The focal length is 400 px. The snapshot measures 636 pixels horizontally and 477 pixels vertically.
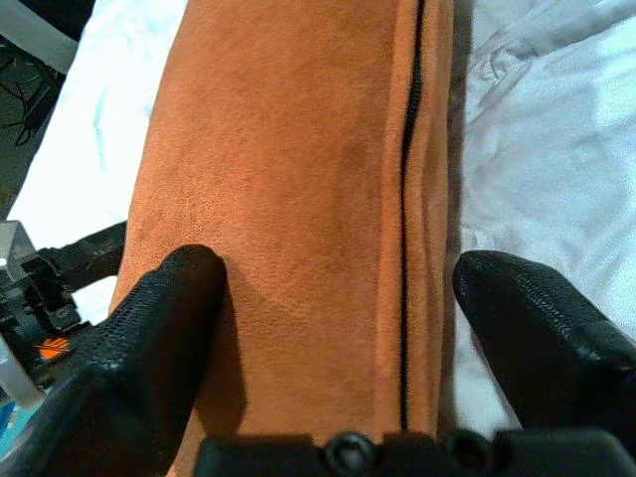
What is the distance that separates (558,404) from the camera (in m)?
0.07

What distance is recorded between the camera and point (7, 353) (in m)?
0.16

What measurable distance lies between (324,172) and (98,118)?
51.5 centimetres

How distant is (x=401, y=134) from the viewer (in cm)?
9.8

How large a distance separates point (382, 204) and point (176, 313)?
0.05m

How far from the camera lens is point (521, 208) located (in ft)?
0.43

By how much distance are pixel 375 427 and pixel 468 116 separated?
12.6 centimetres

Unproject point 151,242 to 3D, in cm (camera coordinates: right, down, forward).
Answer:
(-5.0, 0.2, 12.0)

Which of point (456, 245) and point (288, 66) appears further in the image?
point (456, 245)

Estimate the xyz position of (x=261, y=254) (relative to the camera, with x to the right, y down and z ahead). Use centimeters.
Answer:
(-1.5, 0.5, 10.2)

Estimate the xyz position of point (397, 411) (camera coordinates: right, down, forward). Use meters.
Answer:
(0.016, 0.035, 0.081)

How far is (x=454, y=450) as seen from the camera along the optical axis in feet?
0.18

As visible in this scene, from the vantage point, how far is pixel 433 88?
10.3cm

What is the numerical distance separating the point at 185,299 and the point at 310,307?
29 millimetres

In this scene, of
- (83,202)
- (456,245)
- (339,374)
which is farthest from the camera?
(83,202)

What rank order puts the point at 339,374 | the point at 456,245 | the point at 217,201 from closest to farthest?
the point at 339,374, the point at 217,201, the point at 456,245

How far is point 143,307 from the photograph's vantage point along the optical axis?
7.0cm

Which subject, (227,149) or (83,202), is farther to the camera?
(83,202)

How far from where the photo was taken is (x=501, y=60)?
6.44 inches

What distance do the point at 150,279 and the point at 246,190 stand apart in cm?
4.1

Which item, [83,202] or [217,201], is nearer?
[217,201]

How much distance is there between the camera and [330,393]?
0.289ft

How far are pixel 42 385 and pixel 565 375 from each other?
7.63 inches
